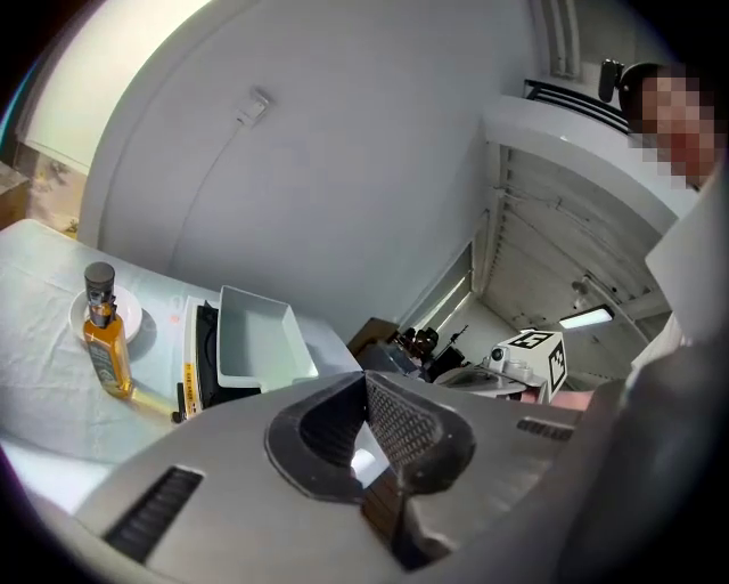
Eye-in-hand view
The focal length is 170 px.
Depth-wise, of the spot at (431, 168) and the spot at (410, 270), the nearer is the spot at (431, 168).
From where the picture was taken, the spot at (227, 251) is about 20.3 inches away.
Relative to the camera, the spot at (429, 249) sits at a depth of 52.3 inches.
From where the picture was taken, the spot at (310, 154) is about 19.4 inches away.
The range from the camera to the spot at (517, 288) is 108.1 inches.
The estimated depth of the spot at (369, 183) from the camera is 27.3 inches.
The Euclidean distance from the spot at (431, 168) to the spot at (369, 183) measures 17.2 inches.
